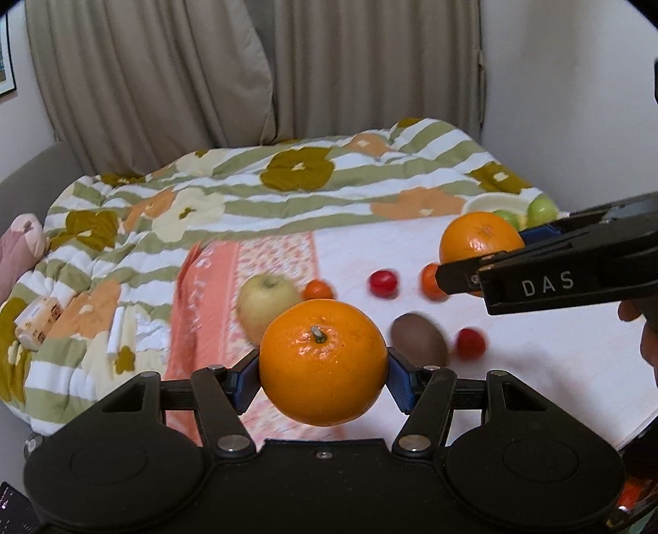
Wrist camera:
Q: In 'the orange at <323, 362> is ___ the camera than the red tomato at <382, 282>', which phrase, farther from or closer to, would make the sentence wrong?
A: farther from
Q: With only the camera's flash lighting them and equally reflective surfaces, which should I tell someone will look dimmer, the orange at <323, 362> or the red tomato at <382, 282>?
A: the red tomato
